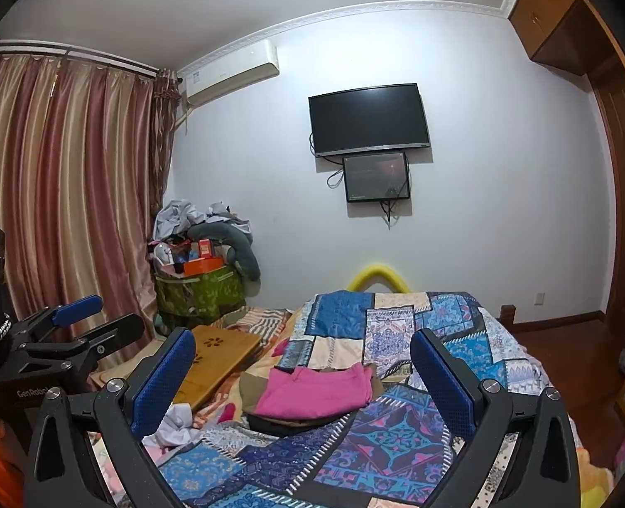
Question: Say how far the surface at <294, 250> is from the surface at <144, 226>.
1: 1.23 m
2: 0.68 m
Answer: 1

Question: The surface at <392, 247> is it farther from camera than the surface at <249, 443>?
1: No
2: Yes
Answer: 2

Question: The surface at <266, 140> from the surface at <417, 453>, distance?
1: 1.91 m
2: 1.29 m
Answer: 1

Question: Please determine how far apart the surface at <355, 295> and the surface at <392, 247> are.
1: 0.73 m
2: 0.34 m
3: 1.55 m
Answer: 1

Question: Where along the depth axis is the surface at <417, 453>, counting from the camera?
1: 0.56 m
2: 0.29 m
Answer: 2

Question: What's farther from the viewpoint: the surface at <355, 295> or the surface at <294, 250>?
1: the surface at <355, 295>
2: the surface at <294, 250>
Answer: 2

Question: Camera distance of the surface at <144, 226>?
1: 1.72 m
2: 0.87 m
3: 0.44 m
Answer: 1

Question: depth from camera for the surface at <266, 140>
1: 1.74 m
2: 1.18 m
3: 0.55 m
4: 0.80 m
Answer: 1

